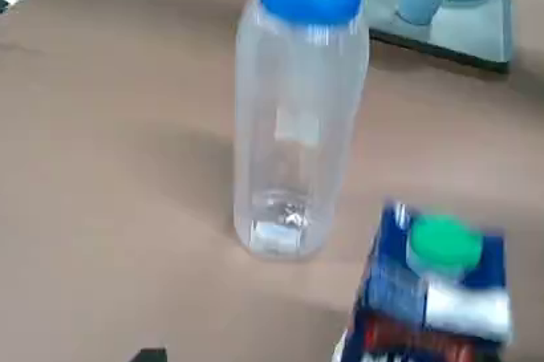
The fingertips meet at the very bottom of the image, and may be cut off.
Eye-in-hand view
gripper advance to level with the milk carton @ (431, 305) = 8 centimetres.
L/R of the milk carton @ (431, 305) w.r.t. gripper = Right.
